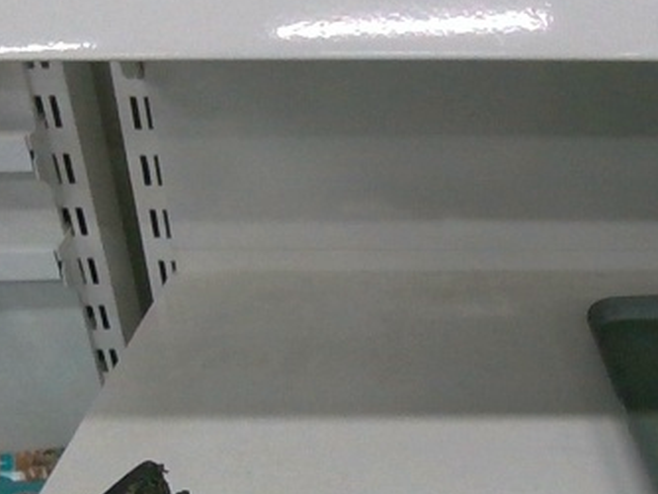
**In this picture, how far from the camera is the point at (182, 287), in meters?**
Approximately 0.678 m.

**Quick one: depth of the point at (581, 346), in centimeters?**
Estimated at 56.3 cm.

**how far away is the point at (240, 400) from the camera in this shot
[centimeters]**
It's 53.8 cm away.

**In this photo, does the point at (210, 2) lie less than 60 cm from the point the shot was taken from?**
Yes

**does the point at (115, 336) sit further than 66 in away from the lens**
No

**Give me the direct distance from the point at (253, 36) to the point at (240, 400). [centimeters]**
Estimated: 32.0 cm.

